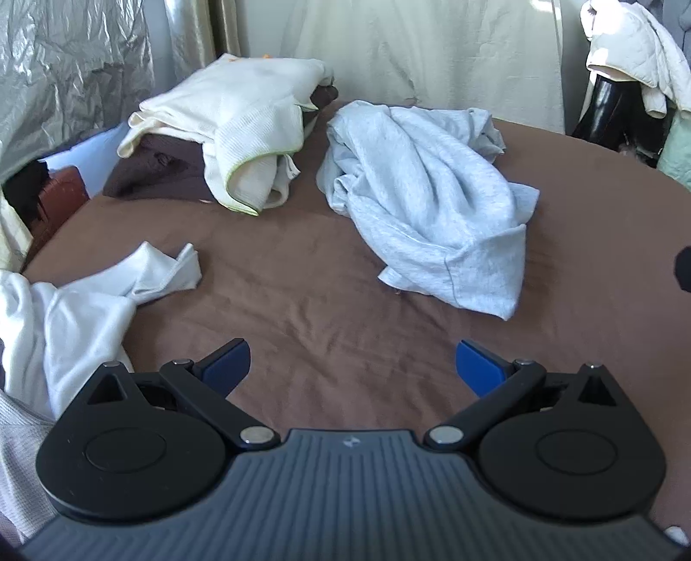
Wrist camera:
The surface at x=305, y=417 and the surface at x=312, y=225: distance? 22.1 centimeters or so.
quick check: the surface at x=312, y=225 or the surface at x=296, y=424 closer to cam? Should be the surface at x=296, y=424.
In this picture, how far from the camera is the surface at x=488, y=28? Close to 65.6 centimeters.
